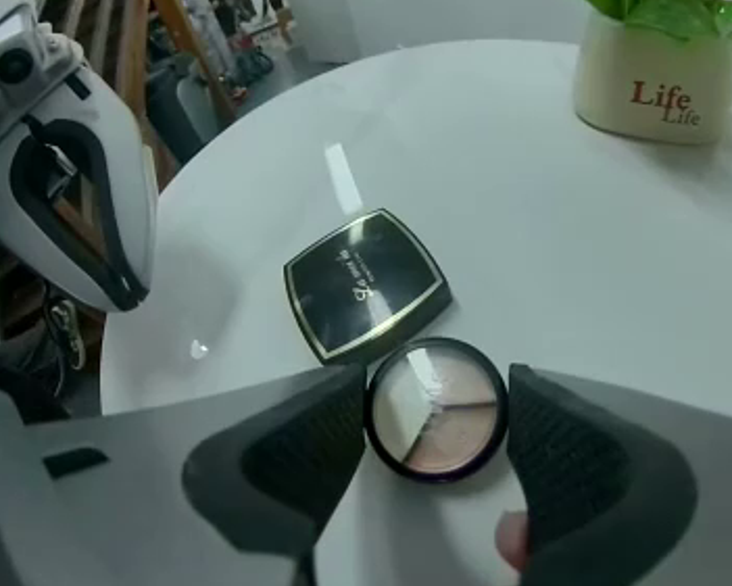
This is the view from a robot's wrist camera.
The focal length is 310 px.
Query: The round compact @ <436, 420> from point <220, 234>, distance (cm)? Round it.
Result: 20 centimeters
Query: If you measured from the camera, how much farther would point <186, 315> be than the round compact @ <436, 420> (cm)? Round it.
Result: 10 centimeters
Query: Camera distance of point <234, 359> (cm)? Round it.
Result: 17 centimeters
